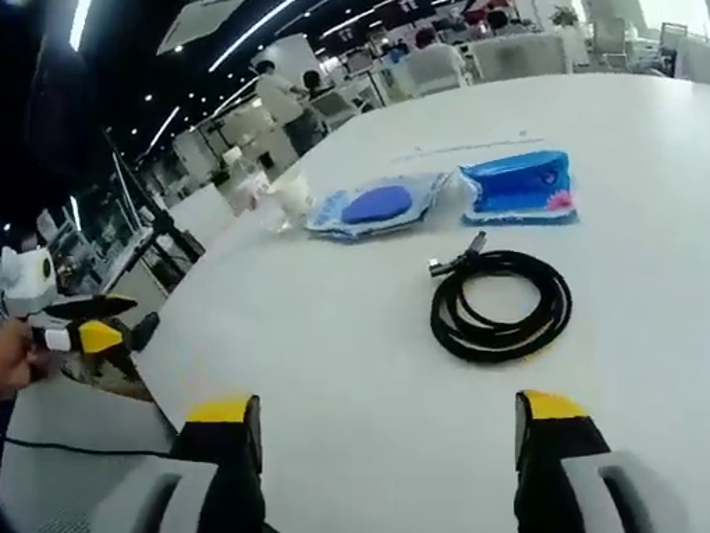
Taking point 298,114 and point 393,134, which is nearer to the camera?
point 393,134

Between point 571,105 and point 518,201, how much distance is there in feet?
1.370

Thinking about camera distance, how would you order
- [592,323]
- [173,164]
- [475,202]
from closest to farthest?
[592,323], [475,202], [173,164]

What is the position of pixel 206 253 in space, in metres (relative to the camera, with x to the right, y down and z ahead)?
(-0.376, -0.033, 0.677)

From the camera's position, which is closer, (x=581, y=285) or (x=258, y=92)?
(x=581, y=285)

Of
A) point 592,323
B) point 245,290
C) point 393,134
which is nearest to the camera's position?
point 592,323

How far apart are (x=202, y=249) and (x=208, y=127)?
441.7cm

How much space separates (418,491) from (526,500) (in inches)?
4.54

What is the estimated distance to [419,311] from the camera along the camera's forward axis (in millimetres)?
250

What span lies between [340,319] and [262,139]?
5.478m

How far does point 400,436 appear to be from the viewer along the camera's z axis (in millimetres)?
175

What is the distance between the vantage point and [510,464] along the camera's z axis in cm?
12.6

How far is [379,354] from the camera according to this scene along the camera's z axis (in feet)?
0.778

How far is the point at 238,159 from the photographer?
456mm

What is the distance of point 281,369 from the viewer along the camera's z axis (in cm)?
27.7

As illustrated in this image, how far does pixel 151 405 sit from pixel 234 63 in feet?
20.164

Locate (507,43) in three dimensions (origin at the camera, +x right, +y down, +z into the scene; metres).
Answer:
(0.637, -1.003, 0.892)

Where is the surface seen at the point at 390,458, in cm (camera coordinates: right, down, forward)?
(2.1, 12.9, 16.6)

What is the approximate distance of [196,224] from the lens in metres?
1.892

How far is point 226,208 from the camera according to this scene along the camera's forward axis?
6.759ft

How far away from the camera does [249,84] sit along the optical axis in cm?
466.0

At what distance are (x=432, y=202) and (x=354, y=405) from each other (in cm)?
22.9

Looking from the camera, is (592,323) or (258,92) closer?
(592,323)
